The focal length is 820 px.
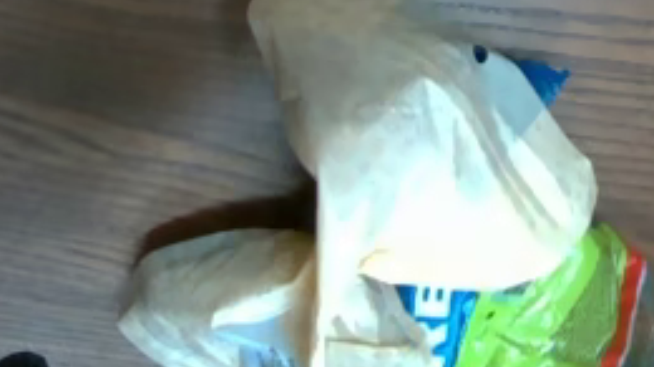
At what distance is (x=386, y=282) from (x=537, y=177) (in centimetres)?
6.9

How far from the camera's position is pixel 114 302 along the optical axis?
0.356 meters

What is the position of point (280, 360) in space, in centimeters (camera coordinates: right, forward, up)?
(-1.5, 30.1, -6.2)

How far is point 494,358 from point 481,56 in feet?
0.425

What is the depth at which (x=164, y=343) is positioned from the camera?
1.075 feet

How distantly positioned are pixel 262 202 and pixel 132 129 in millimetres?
58

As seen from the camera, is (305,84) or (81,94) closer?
(305,84)

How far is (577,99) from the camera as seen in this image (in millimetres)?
343

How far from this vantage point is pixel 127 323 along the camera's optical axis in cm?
33.5

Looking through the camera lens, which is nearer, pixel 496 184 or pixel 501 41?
pixel 496 184

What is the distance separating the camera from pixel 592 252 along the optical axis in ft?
1.087

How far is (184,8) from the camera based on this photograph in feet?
1.042

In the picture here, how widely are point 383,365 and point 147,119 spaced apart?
5.12 inches

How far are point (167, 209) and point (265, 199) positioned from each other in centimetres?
3.8

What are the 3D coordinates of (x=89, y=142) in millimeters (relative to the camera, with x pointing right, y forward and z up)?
(-88, 332, 17)

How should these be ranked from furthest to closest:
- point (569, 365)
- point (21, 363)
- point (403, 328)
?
1. point (569, 365)
2. point (403, 328)
3. point (21, 363)

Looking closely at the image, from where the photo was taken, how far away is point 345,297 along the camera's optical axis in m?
0.295

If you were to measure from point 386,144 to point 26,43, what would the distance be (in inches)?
5.59

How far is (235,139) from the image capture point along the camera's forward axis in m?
0.337

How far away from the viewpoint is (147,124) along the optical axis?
1.088 feet

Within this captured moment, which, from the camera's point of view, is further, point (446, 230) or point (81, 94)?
point (81, 94)

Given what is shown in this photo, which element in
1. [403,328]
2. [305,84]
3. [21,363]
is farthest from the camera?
[403,328]

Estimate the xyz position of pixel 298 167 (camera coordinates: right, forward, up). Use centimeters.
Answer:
(-1.0, 34.2, 0.7)
